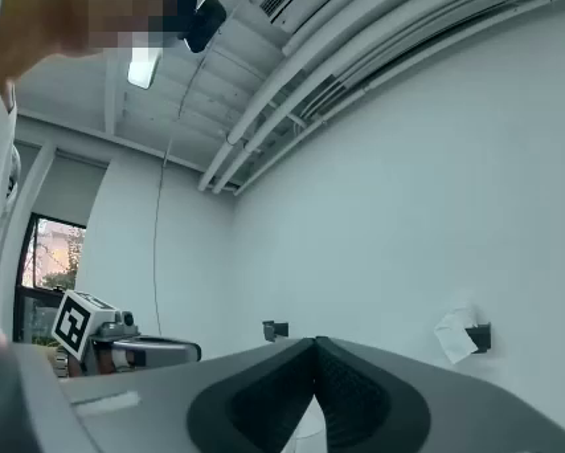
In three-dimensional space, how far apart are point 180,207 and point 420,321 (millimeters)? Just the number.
2562
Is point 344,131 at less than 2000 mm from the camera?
Yes.
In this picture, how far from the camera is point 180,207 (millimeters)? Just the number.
2364
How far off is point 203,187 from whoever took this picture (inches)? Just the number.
96.2
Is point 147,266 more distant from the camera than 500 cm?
No.
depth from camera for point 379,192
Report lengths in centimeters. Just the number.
98.1
